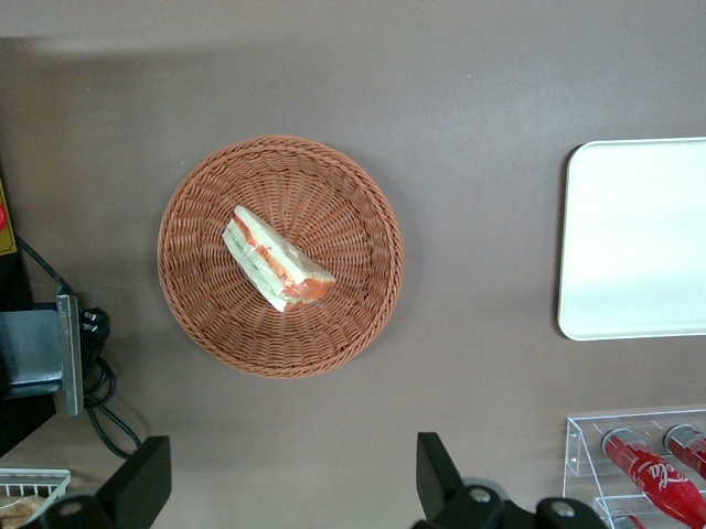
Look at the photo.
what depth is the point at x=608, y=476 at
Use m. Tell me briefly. The point at x=608, y=476 appears at a camera distance of 0.638 meters.
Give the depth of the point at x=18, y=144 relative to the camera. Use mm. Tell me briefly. The estimated depth of the point at x=18, y=144 from the camera is 531 millimeters.
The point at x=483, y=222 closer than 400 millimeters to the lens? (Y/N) N
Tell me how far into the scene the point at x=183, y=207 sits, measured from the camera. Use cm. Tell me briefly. The point at x=183, y=207 has a depth from the camera of 50.9 centimeters.
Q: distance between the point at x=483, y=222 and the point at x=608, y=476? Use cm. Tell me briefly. Measured in 3D, the distance from the point at x=483, y=222 to the point at x=608, y=476 is 43.6 centimeters.
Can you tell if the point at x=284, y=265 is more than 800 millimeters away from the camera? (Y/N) N
